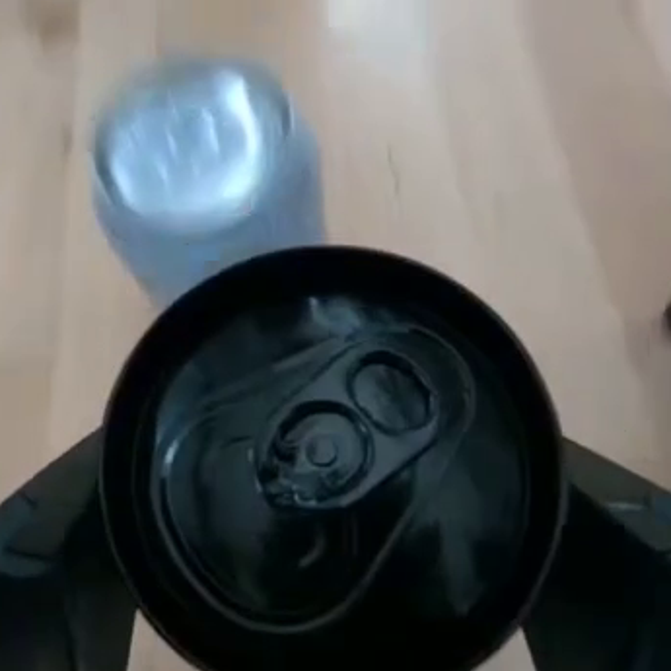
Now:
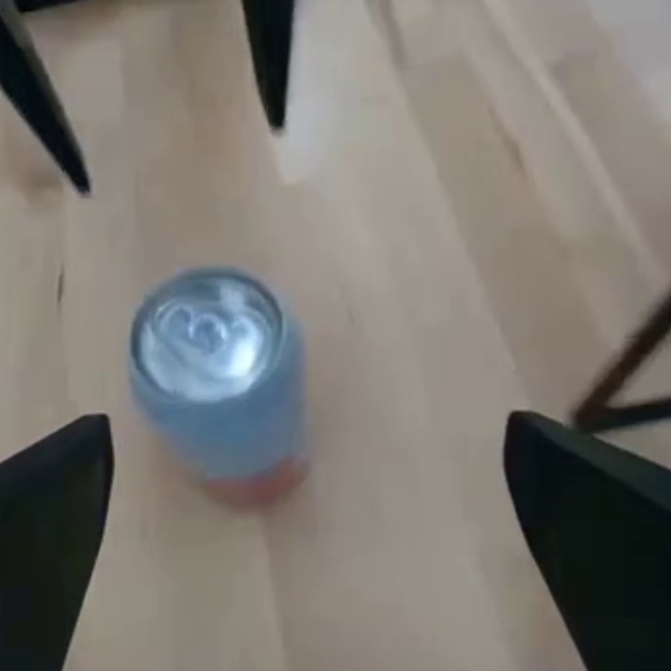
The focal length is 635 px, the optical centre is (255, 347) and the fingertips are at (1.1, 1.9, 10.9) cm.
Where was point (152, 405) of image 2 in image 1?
[112, 221]
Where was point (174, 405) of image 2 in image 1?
[142, 220]
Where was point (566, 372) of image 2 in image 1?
[664, 262]
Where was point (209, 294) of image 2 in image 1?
[200, 89]
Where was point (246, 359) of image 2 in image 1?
[237, 162]
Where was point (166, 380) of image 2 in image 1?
[133, 189]
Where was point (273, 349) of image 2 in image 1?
[273, 151]
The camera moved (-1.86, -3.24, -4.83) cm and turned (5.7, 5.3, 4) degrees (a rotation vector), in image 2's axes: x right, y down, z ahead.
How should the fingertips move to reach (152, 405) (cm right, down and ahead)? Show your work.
In image 1: (112, 221)
Lens distortion: small
Corrected for the turn = (112, 221) rotated by (-5.7, -5.3, -4) degrees = (45, 296)
Parallax in y = 296 - 405 = -109 px
Pixels from centre = 296 - 347 = -51 px
Depth = (focal length * move down - pixels from centre * move ahead) / parallax = (635 * (-3.24) - (-51) * (-4.83)) / (-109) = (-2057.4 - 246.33) / (-109) = -2303.73 / (-109) = 21.1 cm
Right of the camera = (x - centre x) * depth / focal length = (152 - 255) * 21.1 / 635 = -3.4 cm
Down from the camera = (y - centre y) * depth / focal length = (405 - 347) * 21.1 / 635 = 1.9 cm
Offset = (right, down, depth) - fingertips = (-3.4, 1.9, 21.1) - (1.1, 1.9, 10.9) = (-4.5, 0.0, 10.2) cm
Would closing now pinch that exact spot? no
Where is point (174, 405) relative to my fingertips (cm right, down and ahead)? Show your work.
In image 1: (142, 220)
Lens distortion: small
Corrected for the turn = (142, 220) rotated by (-5.7, -5.3, -4) degrees = (76, 293)
Parallax in y = 293 - 405 = -112 px
Pixels from centre = 293 - 347 = -54 px
Depth = (focal length * move down - pixels from centre * move ahead) / parallax = (635 * (-3.24) - (-54) * (-4.83)) / (-112) = (-2057.4 - 260.82) / (-112) = -2318.22 / (-112) = 20.7 cm
Right of the camera = (x - centre x) * depth / focal length = (174 - 255) * 20.7 / 635 = -2.6 cm
Down from the camera = (y - centre y) * depth / focal length = (405 - 347) * 20.7 / 635 = 1.9 cm
Offset = (right, down, depth) - fingertips = (-2.6, 1.9, 20.7) - (1.1, 1.9, 10.9) = (-3.7, 0.0, 9.8) cm
Would closing now pinch that exact spot? no
